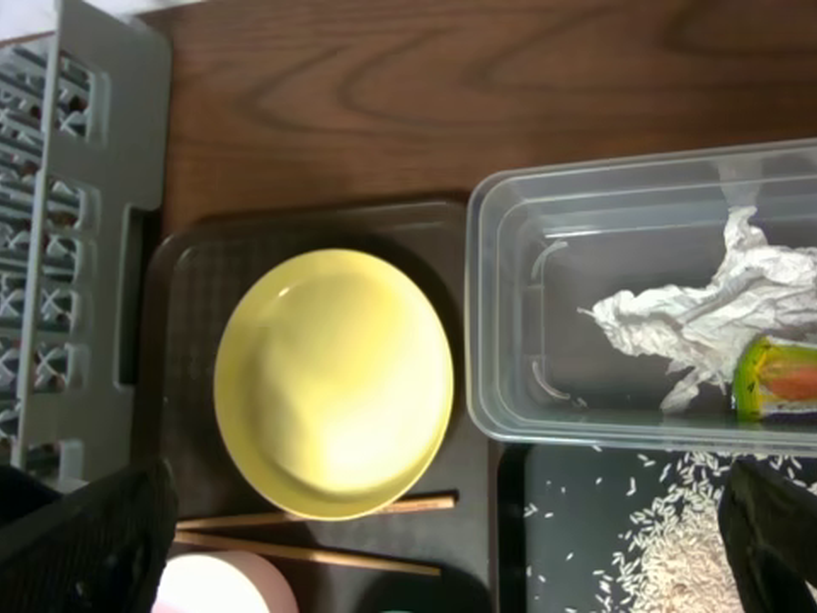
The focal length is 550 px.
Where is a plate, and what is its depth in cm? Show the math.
Position in the image: (334, 368)
Endpoints: (333, 251), (333, 518)
Size in the image = 518 - 251 = 267 px
Real size ≈ 18.5 cm
Depth = focal length · real size / size in the image = 550 · 18.5 / 267 = 38.1 cm
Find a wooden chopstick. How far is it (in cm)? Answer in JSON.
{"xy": [322, 555], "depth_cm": 38.8}
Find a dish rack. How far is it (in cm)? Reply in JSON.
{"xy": [74, 94], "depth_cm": 41.0}
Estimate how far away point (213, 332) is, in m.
0.442
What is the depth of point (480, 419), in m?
0.264
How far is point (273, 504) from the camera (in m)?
0.408
